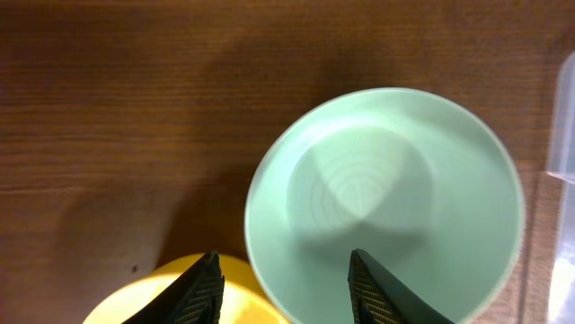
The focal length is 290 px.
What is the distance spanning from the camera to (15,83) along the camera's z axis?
0.558 feet

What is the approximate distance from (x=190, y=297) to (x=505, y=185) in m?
0.129

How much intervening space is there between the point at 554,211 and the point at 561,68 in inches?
3.23

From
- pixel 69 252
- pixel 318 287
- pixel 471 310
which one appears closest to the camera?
pixel 471 310

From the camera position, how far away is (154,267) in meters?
0.184

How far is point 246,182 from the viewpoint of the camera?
174 mm

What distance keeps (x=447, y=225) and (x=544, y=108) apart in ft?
0.291

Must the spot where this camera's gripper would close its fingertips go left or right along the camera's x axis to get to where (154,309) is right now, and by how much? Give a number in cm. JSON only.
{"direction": "left", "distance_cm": 2.7}

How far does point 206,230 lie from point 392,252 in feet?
0.371

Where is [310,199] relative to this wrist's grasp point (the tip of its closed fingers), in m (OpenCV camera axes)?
(0.014, -0.012, 0.078)

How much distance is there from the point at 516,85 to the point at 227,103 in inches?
6.46

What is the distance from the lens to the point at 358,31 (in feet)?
0.527

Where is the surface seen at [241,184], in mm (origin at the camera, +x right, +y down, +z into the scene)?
(-28, 13, 174)

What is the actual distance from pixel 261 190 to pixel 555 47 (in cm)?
17.9

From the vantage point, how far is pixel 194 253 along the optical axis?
7.14 inches

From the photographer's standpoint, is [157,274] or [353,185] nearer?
[157,274]

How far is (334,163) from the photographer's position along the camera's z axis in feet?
0.559

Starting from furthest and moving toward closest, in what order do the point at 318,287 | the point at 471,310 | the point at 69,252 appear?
the point at 69,252 > the point at 318,287 > the point at 471,310

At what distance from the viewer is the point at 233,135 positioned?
0.560ft

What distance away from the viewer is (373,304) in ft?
0.236

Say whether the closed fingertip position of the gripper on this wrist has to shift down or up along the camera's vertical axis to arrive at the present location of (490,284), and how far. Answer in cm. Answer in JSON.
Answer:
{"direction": "down", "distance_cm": 2.0}

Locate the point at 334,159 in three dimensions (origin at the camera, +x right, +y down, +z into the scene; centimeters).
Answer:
(2.7, -0.2, 17.0)

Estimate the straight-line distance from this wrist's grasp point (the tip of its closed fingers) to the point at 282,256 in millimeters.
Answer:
64

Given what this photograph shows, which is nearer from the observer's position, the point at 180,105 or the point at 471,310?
the point at 471,310

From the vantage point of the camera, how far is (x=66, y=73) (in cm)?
16.8

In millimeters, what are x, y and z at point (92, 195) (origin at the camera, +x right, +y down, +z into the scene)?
(-121, 20, 178)
